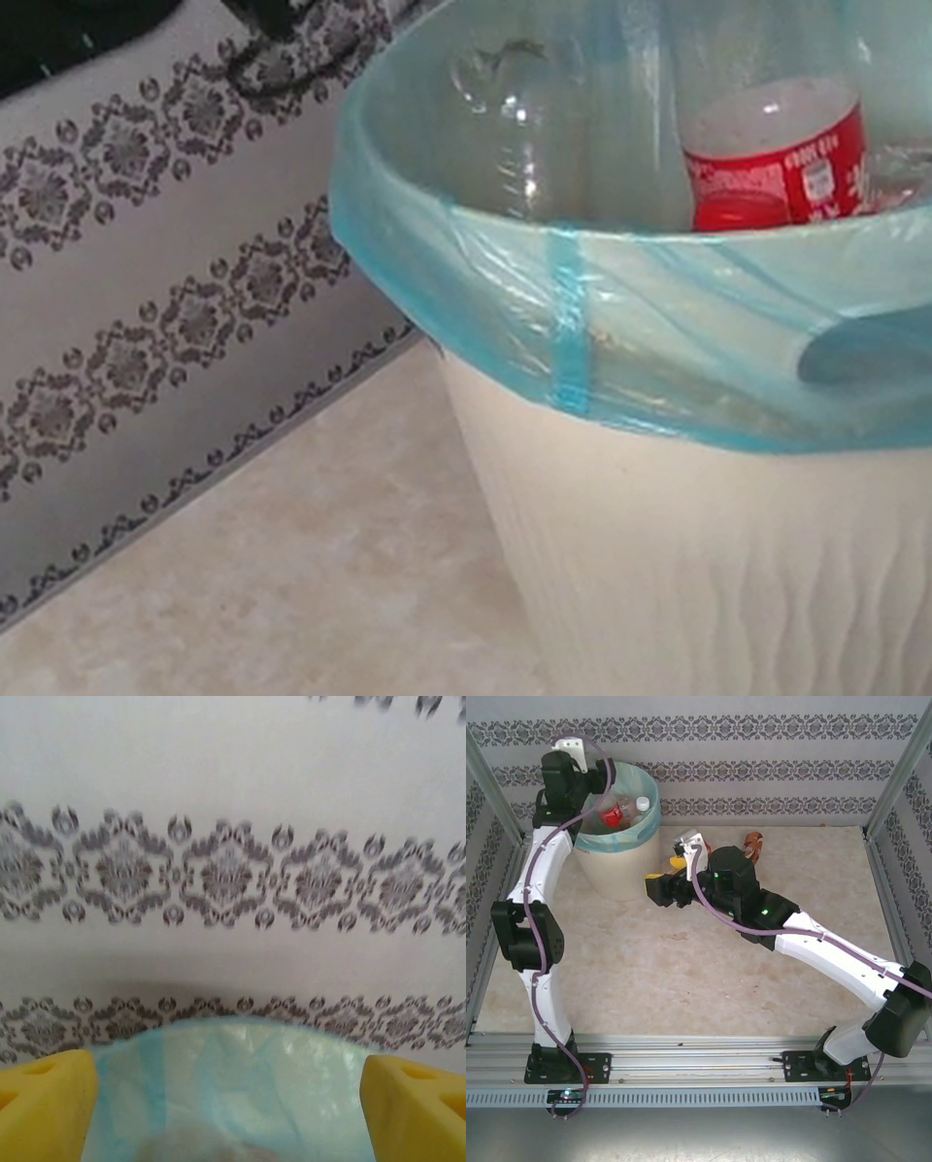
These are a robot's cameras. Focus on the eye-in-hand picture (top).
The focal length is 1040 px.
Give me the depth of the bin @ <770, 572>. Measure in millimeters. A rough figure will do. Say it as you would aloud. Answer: three hundred nineteen millimetres
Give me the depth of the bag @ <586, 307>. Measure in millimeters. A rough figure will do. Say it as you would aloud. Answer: two hundred seventy millimetres
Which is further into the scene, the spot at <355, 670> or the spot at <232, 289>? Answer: the spot at <232, 289>
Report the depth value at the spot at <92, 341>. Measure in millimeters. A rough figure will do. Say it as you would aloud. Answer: six hundred sixty-one millimetres
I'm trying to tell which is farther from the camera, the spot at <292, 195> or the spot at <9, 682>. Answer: the spot at <292, 195>
